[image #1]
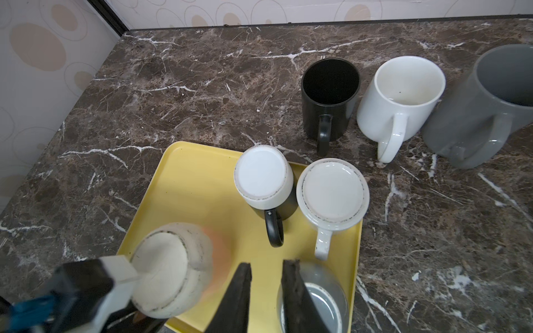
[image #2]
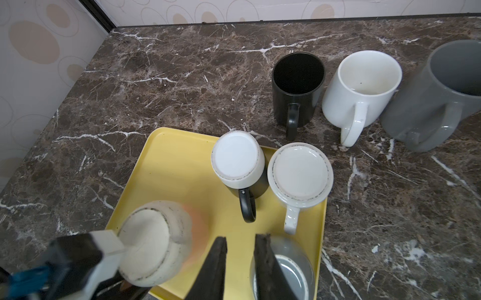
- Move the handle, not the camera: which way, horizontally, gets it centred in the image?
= left
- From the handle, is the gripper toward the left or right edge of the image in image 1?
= left
